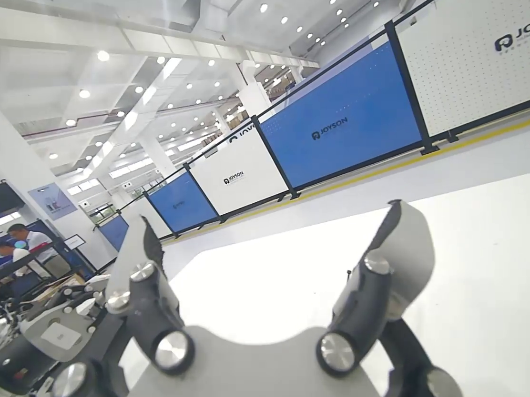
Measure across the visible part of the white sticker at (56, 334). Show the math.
Real size ≈ 3.7 cm
Edges: (47, 329), (74, 343)
Apparent size = √((74 - 47)² + (343 - 329)²) = 30 px
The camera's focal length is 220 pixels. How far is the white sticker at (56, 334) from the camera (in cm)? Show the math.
Depth = focal length × real size / apparent size = 220 × 3.7 / 30 = 27.1 cm
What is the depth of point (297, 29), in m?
6.706
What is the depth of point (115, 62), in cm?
562.5
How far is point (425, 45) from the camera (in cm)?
156.4
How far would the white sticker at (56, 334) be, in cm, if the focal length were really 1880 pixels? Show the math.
Depth = focal length × real size / apparent size = 1880 × 3.7 / 30 = 231.9 cm
